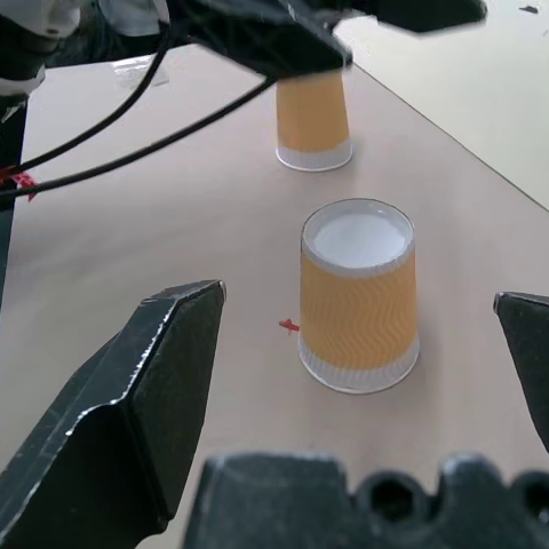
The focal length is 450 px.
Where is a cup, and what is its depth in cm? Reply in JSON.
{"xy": [358, 336], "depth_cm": 21.3}
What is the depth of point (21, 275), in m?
0.316
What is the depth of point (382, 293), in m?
0.202
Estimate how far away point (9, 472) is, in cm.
5.2
